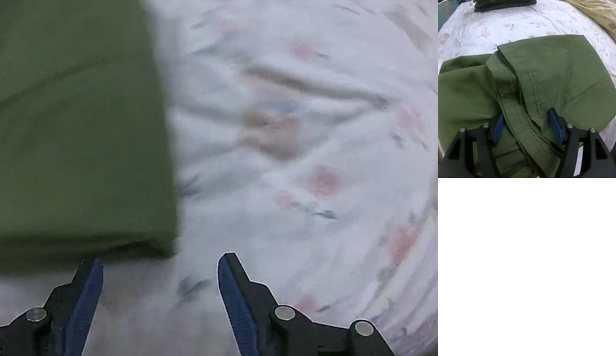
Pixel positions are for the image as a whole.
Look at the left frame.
How long would a straight line from the point at (143, 225) to the pants at (27, 125) be? Answer: About 9.8 cm.
Can you tell me whether the pants at (27, 125) or the point at (60, 319) is closer to the camera? Answer: The point at (60, 319).
Depth check: is the point at (146, 181) in front of the point at (230, 45) from the camera's point of view? (yes/no) Answer: Yes.
Where along the depth axis is the point at (184, 194), counting from the camera? Answer: About 16.5 cm.
please estimate depth for the point at (143, 225) Answer: About 13.3 cm.
Tell me how far into the scene the point at (227, 113) sits, measured from the camera. Answer: About 17.7 cm.
